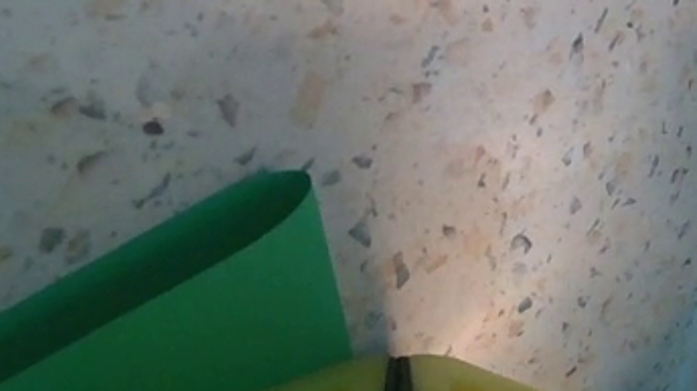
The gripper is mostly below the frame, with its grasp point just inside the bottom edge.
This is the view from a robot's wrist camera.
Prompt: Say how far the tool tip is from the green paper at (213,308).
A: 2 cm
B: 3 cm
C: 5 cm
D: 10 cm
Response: B

